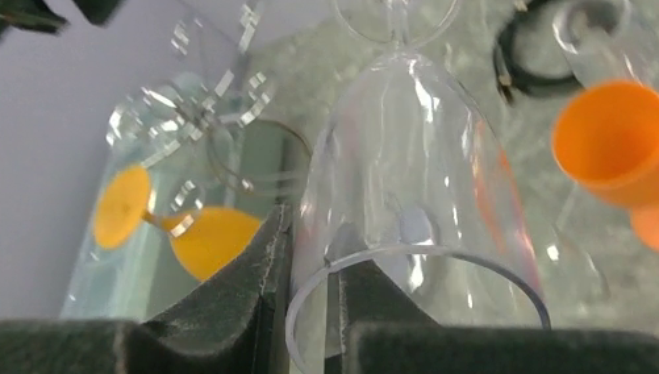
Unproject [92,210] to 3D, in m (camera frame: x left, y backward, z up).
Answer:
(0.385, -0.936, -0.036)

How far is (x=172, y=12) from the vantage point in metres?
1.095

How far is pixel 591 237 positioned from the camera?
0.551 metres

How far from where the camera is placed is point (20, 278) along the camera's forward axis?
33.34 inches

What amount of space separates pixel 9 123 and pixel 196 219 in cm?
49.9

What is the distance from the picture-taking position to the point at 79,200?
0.923 metres

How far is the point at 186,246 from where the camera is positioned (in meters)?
0.537

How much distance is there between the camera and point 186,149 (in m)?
0.511

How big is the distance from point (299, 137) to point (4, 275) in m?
0.479

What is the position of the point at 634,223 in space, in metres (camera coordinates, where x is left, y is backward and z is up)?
(-0.283, -0.526, -0.033)

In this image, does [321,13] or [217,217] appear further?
[321,13]

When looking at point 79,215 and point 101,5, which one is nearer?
point 101,5

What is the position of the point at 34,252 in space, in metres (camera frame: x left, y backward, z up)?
(0.442, -0.867, -0.096)

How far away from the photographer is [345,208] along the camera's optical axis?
0.126m

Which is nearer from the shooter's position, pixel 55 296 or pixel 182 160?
pixel 182 160

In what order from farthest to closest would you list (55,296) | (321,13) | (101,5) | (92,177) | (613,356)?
1. (321,13)
2. (92,177)
3. (55,296)
4. (101,5)
5. (613,356)

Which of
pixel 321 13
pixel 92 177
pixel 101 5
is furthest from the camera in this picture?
pixel 321 13

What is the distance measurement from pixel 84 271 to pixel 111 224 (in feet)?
1.150

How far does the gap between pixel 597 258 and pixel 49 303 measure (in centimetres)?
76.1

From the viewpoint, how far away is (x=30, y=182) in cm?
87.2

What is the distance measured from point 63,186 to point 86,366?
0.964m

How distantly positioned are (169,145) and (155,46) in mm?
625

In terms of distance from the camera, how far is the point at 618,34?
411mm
